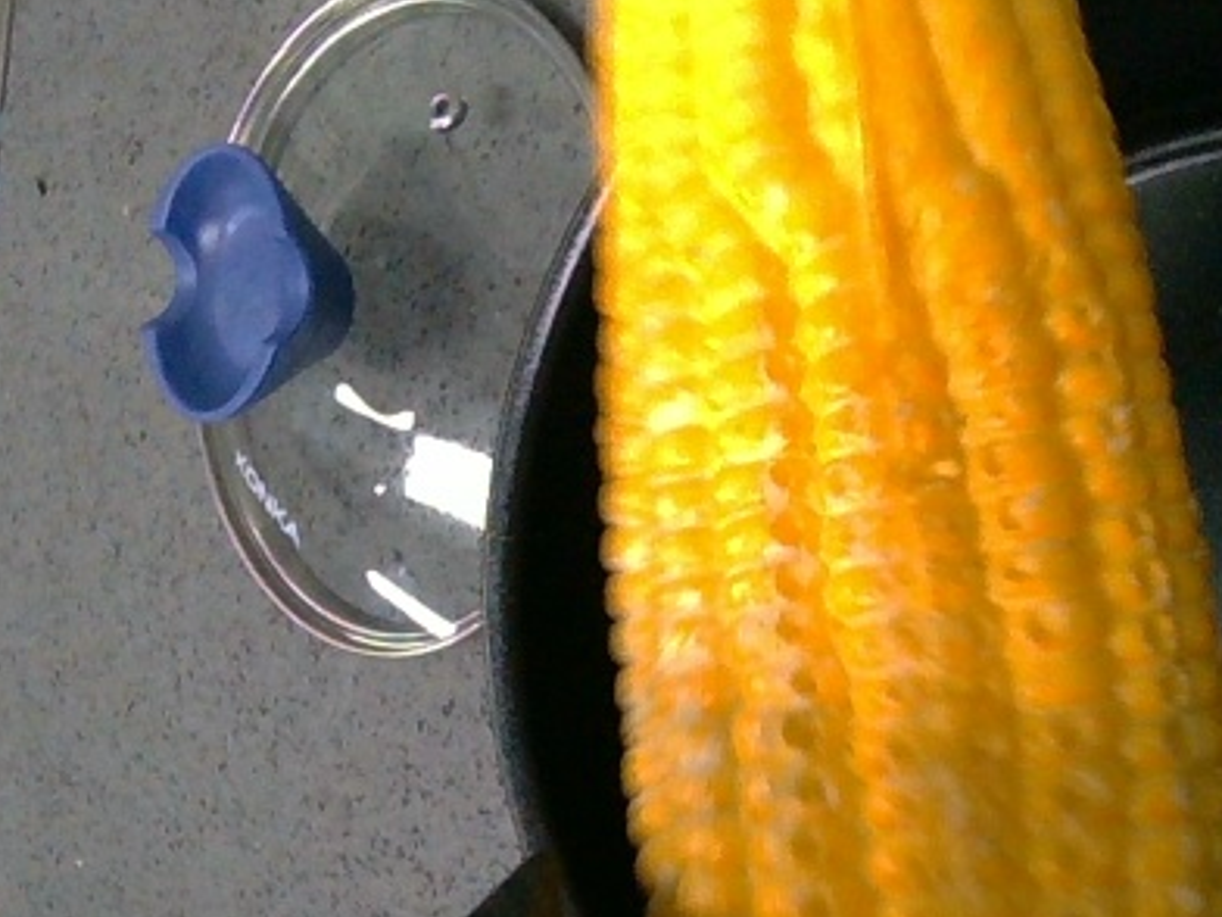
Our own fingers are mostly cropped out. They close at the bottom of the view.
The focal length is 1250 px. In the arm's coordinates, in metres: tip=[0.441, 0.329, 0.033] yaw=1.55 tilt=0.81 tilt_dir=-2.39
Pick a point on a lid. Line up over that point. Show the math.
Lid: at (419, 116)
Going straight down, the gripper lands at: (875, 879)
Error right in the image ≈ -0.200 m
Error up in the image ≈ 0.146 m
Image right, in the arm's axes = (cos(yaw), sin(yaw)) = (cos(1.55), sin(1.55)) = (0.021, 1.000)
Image up, in the arm's axes = (-sin(yaw), cos(yaw)) = (-1.000, 0.021)
Move = error right × image right + error up × image up = -0.200 × (0.021, 1.000) + 0.146 × (-1.000, 0.021) = (-0.150, -0.197) m
New position = tip + move = (0.441, 0.329) + (-0.150, -0.197) = (0.291, 0.132) m
Length of the move = √((-0.150)² + (-0.197)²) = 0.248 m
Lined up to begin with (within 0.02 m)? 0.248 ≥ 0.02, so no
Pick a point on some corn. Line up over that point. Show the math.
Corn: at (933, 781)
Going straight down, the gripper lands at: (875, 879)
Error right in the image ≈ 0.012 m
Error up in the image ≈ 0.009 m
Image right, in the arm's axes = (cos(yaw), sin(yaw)) = (cos(1.55), sin(1.55)) = (0.021, 1.000)
Image up, in the arm's axes = (-sin(yaw), cos(yaw)) = (-1.000, 0.021)
Move = error right × image right + error up × image up = 0.012 × (0.021, 1.000) + 0.009 × (-1.000, 0.021) = (-0.009, 0.012) m
New position = tip + move = (0.441, 0.329) + (-0.009, 0.012) = (0.432, 0.341) m
Length of the move = √((-0.009)² + 0.012²) = 0.015 m
Lined up to begin with (within 0.02 m)? 0.015 < 0.02, so yes
